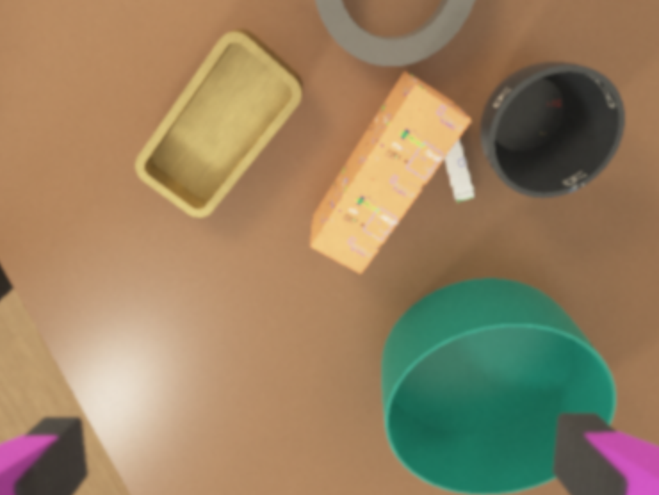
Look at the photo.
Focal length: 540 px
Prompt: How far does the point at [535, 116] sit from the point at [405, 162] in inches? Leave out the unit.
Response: 4.7

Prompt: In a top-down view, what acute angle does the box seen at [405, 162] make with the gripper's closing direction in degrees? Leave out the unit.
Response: 59

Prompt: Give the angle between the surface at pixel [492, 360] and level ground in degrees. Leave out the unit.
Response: 0

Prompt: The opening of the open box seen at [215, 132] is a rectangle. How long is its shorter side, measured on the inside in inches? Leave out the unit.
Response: 2.2

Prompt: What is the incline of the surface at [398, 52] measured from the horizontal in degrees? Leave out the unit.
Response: 0

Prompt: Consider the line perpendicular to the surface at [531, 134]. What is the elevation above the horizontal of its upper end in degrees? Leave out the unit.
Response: 90

